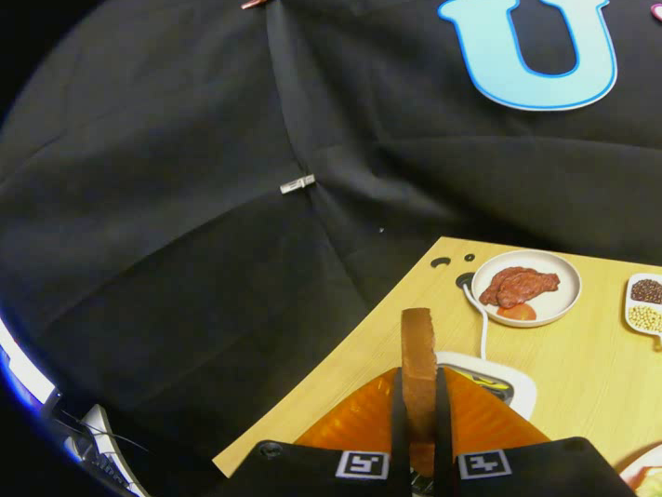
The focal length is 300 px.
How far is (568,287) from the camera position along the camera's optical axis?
0.423 m

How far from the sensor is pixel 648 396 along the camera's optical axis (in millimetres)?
183

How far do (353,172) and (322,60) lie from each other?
38.7cm

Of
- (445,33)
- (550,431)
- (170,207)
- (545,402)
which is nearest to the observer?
(550,431)

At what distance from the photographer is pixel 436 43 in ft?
1.564

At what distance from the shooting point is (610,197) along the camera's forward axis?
1.326 ft

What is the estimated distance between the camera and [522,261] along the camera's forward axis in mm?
531

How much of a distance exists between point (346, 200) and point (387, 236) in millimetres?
176

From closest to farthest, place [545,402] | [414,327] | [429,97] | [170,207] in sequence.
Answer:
[414,327], [545,402], [429,97], [170,207]

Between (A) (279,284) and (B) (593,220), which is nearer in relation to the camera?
(B) (593,220)

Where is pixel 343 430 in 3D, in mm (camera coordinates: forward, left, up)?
(89, 1, -71)

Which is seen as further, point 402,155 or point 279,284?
point 279,284

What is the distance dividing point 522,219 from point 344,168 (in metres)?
0.498

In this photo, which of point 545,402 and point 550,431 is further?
point 545,402

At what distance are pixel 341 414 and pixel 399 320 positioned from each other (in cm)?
47.2

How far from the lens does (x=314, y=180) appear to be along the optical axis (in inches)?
34.37

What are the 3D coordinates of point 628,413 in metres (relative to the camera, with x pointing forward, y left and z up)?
(0.185, -0.348, -0.253)

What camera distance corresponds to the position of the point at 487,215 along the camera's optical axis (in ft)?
2.140

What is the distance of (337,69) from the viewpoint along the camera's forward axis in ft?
2.238

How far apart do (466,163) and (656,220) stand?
456 mm

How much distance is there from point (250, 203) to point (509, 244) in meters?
0.672

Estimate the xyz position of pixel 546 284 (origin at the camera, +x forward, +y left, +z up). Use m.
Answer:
(0.447, -0.383, -0.076)

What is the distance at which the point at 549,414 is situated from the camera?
0.851ft
